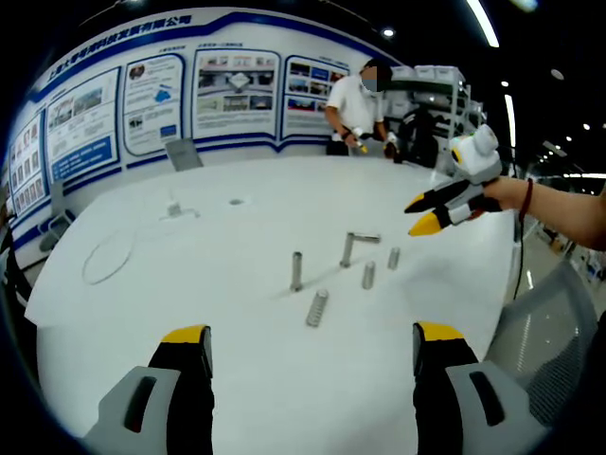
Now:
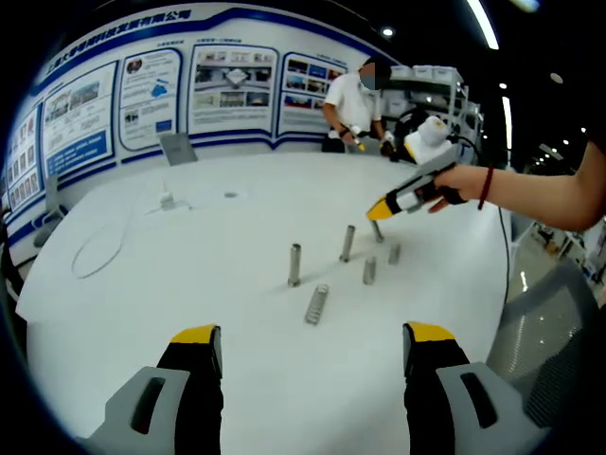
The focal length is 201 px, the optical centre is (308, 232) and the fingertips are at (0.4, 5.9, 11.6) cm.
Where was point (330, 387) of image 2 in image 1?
[329, 385]
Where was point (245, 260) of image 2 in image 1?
[249, 267]
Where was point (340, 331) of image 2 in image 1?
[339, 333]
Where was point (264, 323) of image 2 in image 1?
[267, 326]
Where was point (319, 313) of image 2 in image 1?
[319, 317]
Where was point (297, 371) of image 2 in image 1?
[298, 370]
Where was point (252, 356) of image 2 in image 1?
[255, 357]
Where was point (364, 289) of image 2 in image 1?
[363, 293]
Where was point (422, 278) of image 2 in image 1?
[421, 281]
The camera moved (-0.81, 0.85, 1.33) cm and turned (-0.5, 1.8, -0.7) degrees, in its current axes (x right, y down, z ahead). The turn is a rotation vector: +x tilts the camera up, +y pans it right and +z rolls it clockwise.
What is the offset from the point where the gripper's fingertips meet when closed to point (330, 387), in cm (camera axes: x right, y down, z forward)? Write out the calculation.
Same point in image 1: (329, 385)
Lens distortion: too large to triangulate
Depth by eye ≈ 14.0 cm
Right of the camera ≈ 2.0 cm
Down from the camera ≈ 13.9 cm
Offset = (right, down, depth) − fingertips = (2.0, 13.9, 14.0) − (0.4, 5.9, 11.6) = (1.6, 8.0, 2.4) cm
Would closing now pinch that exact spot? no
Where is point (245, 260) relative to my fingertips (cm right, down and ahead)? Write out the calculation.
Same point in image 1: (249, 267)
Lens distortion: small
Corrected for the turn = (249, 267) rotated by (0.5, -1.8, 0.7) degrees = (242, 265)
Shift in y = 265 − 260 = 5 px, too small to triangulate
Depth by eye ≈ 28.6 cm
Right of the camera ≈ -9.3 cm
Down from the camera ≈ 4.1 cm
Offset = (right, down, depth) − fingertips = (-9.3, 4.1, 28.6) − (0.4, 5.9, 11.6) = (-9.7, -1.8, 17.0) cm
Would closing now pinch that exact spot? no
